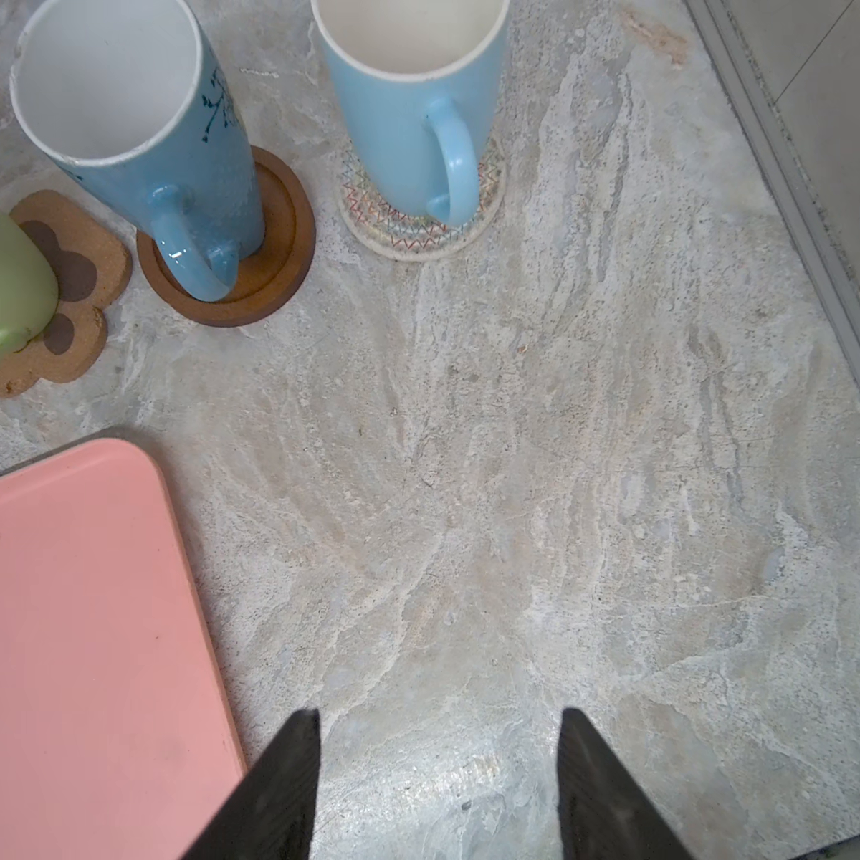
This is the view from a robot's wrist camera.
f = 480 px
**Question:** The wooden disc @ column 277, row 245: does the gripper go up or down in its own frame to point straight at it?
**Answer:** Move the gripper up.

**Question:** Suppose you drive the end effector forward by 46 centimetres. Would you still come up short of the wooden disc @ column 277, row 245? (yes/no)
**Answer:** no

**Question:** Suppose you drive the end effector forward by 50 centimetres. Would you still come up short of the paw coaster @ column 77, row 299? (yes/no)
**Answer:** no

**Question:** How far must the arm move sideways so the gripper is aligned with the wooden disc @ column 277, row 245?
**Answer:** About 8.8 centimetres left.

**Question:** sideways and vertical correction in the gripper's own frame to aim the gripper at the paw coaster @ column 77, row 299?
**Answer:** Move 21.4 centimetres left and 3.8 centimetres up.

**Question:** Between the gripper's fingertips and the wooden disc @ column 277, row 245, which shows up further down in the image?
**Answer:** In the image, the gripper's fingertips appear further down.

